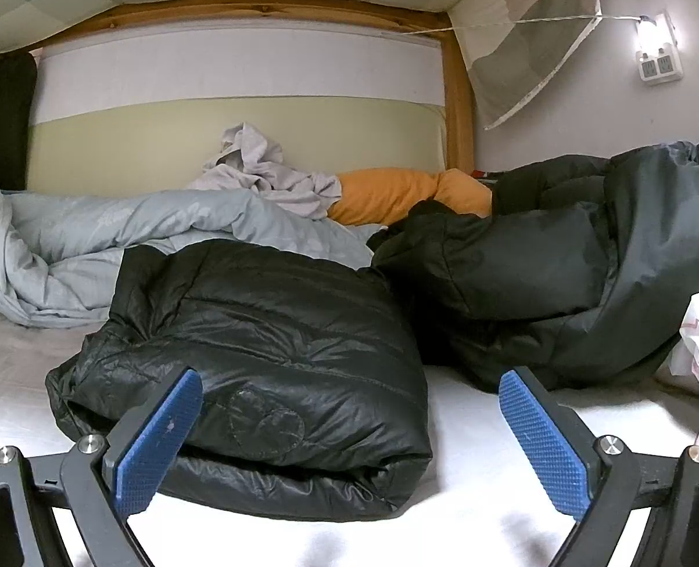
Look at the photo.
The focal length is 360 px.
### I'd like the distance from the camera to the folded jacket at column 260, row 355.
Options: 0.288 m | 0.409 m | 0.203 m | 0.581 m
0.203 m

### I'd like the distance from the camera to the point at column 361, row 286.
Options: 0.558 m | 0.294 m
0.294 m

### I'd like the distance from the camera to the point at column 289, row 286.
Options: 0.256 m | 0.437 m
0.256 m

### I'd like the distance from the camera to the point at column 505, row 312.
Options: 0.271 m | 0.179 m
0.271 m

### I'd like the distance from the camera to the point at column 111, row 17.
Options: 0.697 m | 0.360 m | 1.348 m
0.697 m

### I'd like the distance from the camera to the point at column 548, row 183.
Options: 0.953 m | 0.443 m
0.443 m

